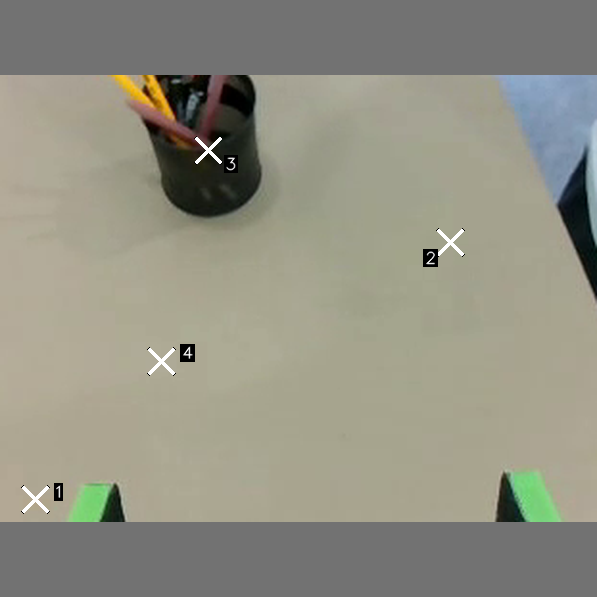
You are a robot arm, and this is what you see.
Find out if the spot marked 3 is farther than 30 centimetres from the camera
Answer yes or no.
Yes.
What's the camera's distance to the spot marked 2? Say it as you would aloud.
Fifty-four centimetres.
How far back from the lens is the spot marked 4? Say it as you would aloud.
Fifty centimetres.
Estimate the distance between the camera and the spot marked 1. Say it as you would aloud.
Forty-six centimetres.
